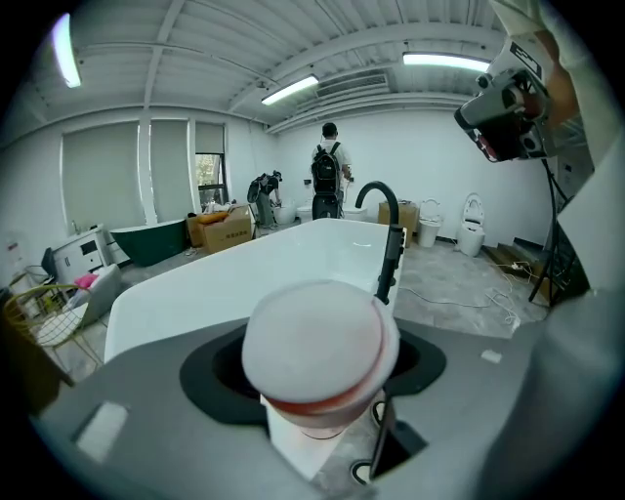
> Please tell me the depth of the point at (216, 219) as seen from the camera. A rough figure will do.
6 feet.
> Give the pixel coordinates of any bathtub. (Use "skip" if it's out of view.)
(196, 294)
